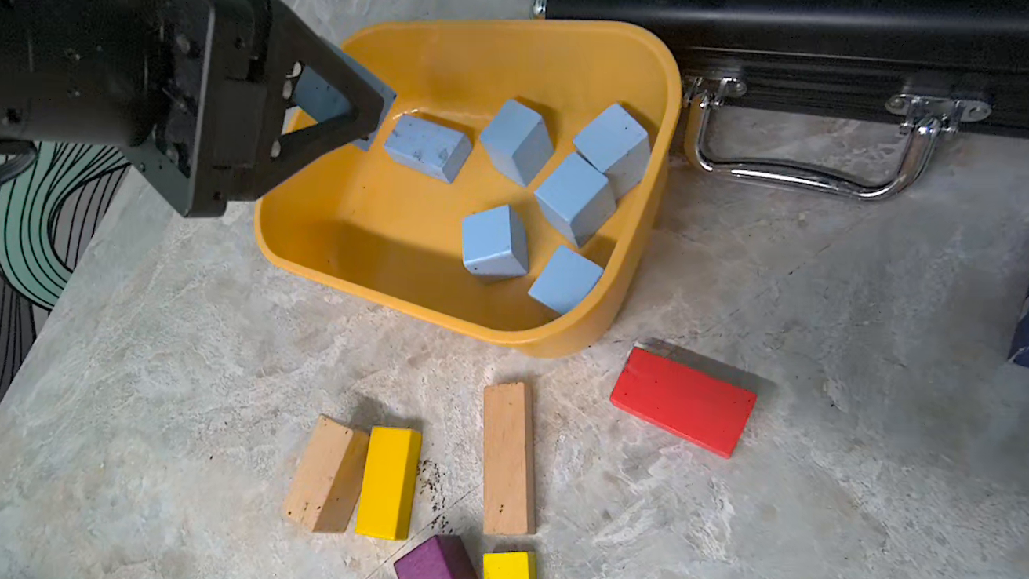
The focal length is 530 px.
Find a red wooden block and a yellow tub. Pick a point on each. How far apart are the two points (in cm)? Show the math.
Red wooden block: at (691, 404), depth ~ 25.0 cm
Yellow tub: at (357, 224), depth ~ 37.9 cm
Difference across the image ~ 21.2 cm
Depth difference = 37.9 - 25.0 = 12.9 cm
Total distance = sqrt(difference across the image**2 + depth difference**2) = sqrt(21.2**2 + 12.9**2) = 24.8 cm
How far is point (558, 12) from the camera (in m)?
0.285
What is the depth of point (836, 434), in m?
0.237
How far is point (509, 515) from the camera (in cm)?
27.2
